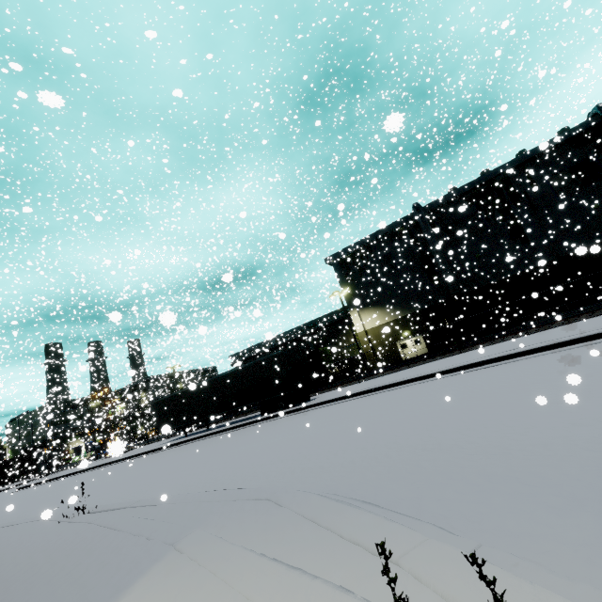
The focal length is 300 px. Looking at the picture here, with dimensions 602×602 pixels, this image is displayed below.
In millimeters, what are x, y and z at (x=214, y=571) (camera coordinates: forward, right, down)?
(2533, -724, 2276)

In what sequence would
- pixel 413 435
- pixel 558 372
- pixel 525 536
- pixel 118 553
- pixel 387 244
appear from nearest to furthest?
pixel 525 536, pixel 118 553, pixel 413 435, pixel 558 372, pixel 387 244

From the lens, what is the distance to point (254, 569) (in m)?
2.33

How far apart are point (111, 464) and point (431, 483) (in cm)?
2903

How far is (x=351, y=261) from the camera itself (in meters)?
39.3

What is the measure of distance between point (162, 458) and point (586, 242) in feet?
126

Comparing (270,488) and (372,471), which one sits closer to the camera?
(270,488)

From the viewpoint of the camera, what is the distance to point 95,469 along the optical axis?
81.4 ft

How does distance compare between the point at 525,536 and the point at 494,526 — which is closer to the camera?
the point at 525,536

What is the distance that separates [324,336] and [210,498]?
3800 cm

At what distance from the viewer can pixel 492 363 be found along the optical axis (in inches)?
443

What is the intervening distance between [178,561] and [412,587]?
2390 millimetres

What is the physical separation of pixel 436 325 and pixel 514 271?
361 inches

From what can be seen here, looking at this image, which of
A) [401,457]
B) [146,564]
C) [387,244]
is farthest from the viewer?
[387,244]

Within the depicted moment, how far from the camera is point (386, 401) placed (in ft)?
35.9

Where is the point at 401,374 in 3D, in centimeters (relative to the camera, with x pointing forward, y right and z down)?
(1698, 565, 417)

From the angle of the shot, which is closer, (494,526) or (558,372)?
(494,526)

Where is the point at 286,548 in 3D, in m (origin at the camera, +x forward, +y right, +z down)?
(2.53, -0.12, 2.08)

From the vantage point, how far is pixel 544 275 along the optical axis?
29.2 meters

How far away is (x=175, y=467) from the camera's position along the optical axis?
1176cm

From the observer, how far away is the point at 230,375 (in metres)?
22.0

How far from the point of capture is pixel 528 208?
99.1 feet

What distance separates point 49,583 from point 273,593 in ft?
11.0
